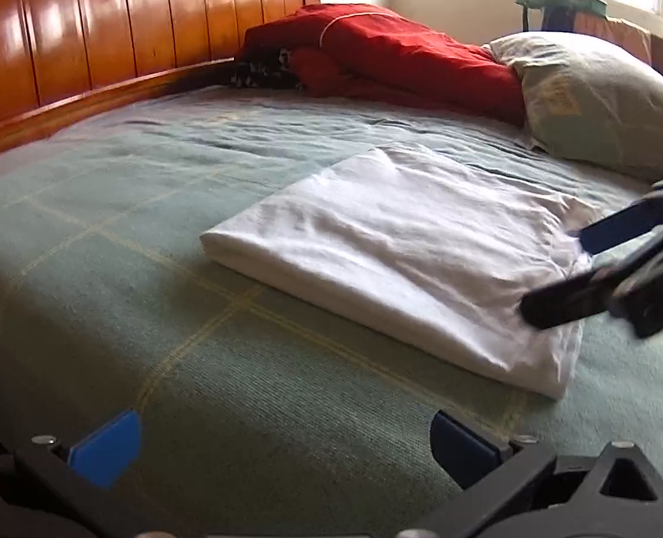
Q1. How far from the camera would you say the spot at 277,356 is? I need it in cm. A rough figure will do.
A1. Approx. 22 centimeters.

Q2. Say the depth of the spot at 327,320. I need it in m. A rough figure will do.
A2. Approx. 0.24 meters.

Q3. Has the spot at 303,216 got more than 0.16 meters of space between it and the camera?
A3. Yes.

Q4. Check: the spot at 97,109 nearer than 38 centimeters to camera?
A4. No.

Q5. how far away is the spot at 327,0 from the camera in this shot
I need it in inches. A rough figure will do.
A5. Approx. 68 inches.

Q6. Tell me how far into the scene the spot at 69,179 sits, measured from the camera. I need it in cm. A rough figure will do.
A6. Approx. 43 centimeters.

